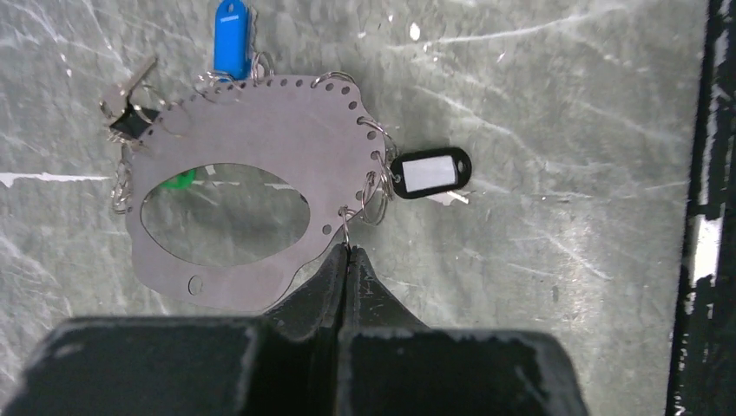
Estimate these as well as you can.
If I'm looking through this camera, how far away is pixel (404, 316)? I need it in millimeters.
82 mm
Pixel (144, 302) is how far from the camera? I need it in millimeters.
244 mm
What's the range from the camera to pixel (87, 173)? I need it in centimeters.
24.7 cm
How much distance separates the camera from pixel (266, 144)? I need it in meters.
0.181 m
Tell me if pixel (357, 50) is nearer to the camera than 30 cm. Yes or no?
yes
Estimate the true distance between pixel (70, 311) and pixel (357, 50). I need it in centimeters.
26.0 cm
